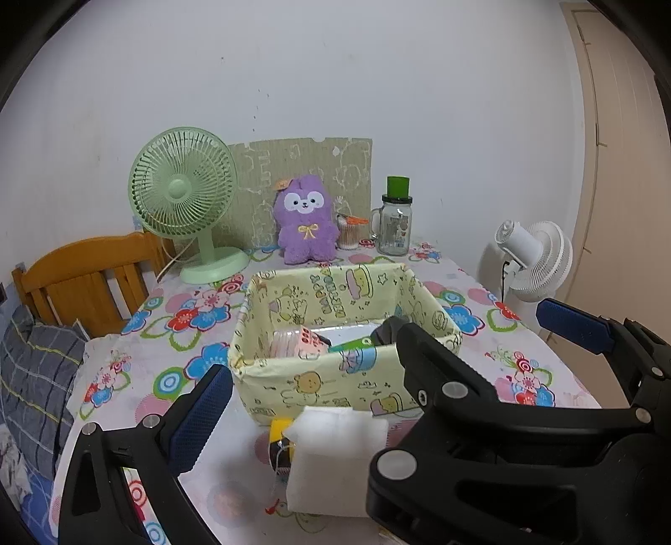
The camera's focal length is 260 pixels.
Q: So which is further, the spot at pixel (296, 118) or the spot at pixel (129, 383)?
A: the spot at pixel (296, 118)
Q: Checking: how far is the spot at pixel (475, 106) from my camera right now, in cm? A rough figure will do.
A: 55 centimeters
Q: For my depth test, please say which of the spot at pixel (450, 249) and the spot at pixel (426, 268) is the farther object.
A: the spot at pixel (450, 249)
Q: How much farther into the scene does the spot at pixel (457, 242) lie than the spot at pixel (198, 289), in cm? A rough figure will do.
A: 31 centimeters
